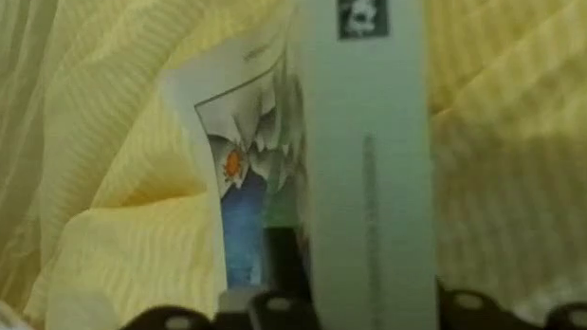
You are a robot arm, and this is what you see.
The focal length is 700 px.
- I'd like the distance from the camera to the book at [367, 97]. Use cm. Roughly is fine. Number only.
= 12
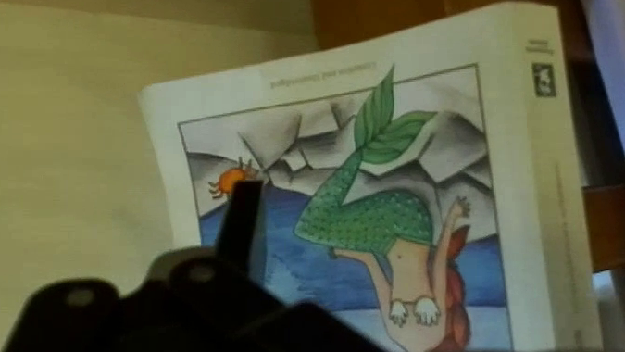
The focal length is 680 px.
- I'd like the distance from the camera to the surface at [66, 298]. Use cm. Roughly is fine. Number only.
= 11
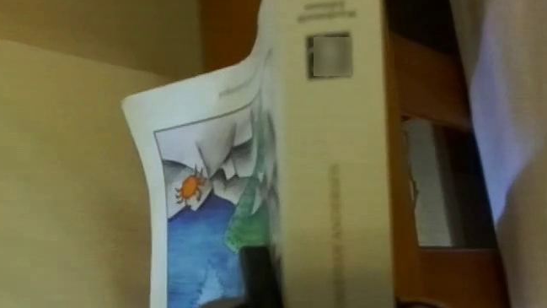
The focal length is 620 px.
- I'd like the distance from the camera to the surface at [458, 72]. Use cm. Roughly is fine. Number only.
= 33
